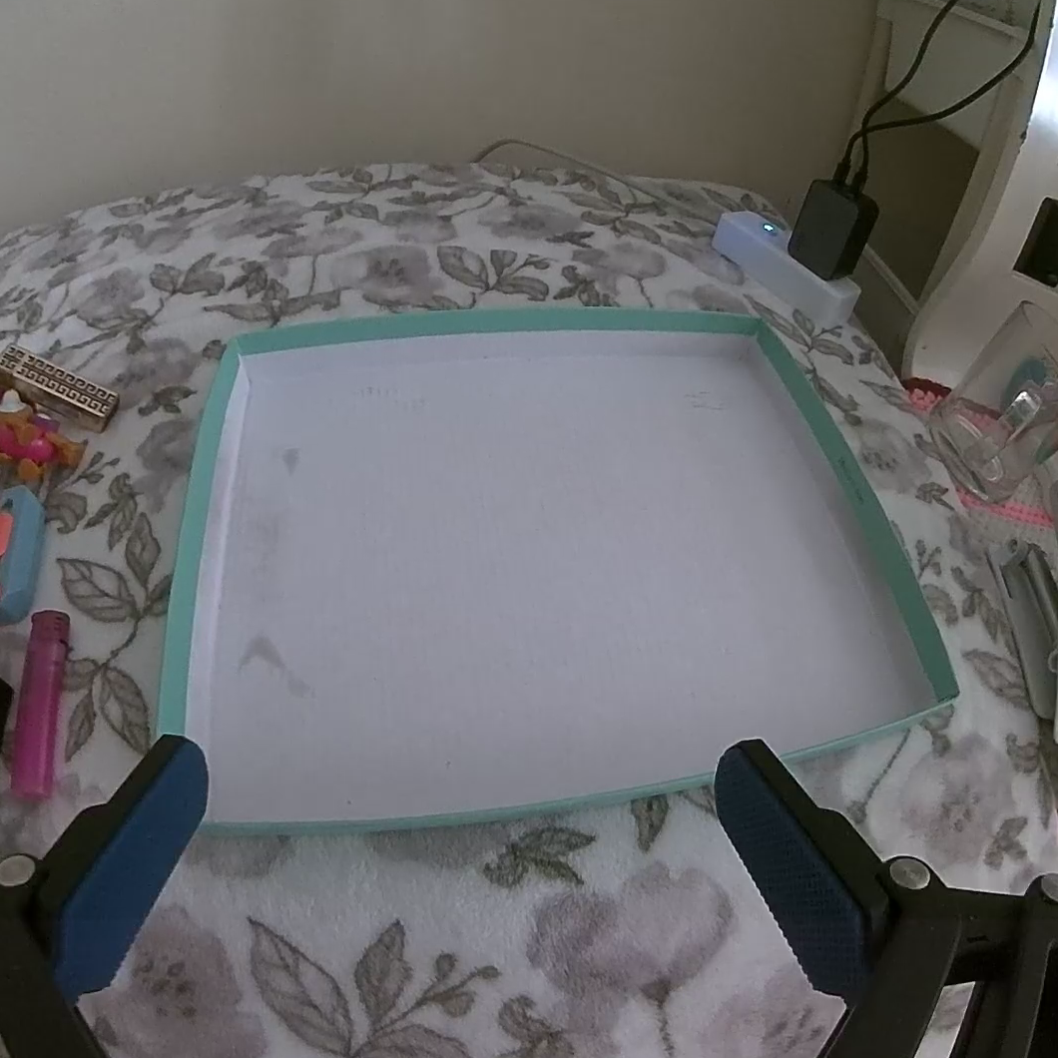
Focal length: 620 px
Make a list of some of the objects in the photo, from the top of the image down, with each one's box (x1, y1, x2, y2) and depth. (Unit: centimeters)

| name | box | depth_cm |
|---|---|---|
| black power adapter | [788, 179, 878, 280] | 30.7 |
| white power strip | [713, 211, 859, 328] | 36.1 |
| white tray | [158, 309, 955, 829] | 24.1 |
| pink marker | [11, 610, 70, 799] | 19.3 |

